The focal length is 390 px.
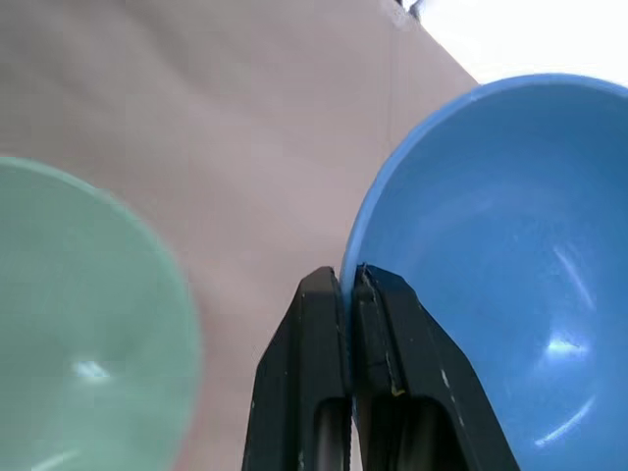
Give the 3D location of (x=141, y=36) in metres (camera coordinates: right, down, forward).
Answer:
(-0.122, -0.146, 0.280)

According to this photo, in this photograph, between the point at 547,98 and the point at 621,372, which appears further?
the point at 621,372

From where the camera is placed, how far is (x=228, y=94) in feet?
1.023

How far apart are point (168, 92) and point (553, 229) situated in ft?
0.841

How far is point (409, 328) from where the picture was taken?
0.227 feet

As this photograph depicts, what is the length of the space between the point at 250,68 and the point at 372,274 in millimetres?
308

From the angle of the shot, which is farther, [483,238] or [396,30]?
[396,30]

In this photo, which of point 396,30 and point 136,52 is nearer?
point 136,52

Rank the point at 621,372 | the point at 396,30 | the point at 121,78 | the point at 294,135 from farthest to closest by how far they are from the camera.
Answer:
the point at 396,30
the point at 294,135
the point at 121,78
the point at 621,372

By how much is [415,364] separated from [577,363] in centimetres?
10.6

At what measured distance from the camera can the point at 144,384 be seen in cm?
18.5

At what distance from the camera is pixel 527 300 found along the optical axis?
132 millimetres

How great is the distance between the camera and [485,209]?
5.01 inches

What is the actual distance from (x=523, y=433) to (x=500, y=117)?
0.103 metres

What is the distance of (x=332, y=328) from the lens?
69 millimetres

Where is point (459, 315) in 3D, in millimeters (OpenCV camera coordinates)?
(50, 26, 127)

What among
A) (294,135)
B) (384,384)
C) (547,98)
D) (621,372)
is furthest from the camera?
(294,135)

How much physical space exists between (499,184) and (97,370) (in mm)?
187

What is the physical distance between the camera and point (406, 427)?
0.205 feet

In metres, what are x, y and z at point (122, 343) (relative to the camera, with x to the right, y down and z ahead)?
(-0.090, 0.052, 0.185)

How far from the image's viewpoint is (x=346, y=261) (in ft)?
0.287

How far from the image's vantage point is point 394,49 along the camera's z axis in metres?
0.548

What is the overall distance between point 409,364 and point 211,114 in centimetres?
27.3
